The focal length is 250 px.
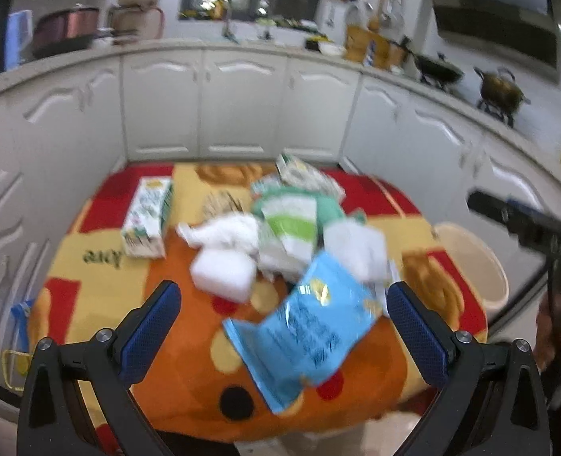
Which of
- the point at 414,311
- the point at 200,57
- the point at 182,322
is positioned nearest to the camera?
the point at 414,311

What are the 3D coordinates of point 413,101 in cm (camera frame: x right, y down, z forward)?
(60.6, -57.1, 89.9)

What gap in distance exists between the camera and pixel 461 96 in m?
1.05

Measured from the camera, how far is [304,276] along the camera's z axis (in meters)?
0.20

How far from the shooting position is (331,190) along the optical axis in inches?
14.18

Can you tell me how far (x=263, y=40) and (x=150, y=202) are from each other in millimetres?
1609

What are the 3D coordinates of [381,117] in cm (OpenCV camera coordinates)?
(53.5, -57.6, 112.9)

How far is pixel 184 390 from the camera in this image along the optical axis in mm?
155

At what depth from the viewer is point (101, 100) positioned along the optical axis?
2.451 feet

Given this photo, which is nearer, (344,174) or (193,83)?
(344,174)

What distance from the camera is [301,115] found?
52.86 inches

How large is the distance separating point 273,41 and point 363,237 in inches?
67.54

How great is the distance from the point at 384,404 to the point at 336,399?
0.05m

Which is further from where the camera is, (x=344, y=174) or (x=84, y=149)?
(x=84, y=149)

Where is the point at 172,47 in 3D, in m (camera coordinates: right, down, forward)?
(-0.541, -0.882, 0.885)

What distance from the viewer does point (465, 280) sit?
0.969 feet

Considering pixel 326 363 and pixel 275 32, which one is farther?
pixel 275 32

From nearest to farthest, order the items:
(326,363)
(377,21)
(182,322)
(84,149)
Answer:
(326,363) < (182,322) < (84,149) < (377,21)

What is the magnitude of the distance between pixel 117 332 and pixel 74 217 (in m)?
0.88

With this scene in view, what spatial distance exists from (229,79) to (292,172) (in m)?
1.07

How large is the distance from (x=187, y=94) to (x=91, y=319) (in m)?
1.25

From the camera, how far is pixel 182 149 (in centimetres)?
130.2

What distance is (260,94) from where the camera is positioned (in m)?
1.20
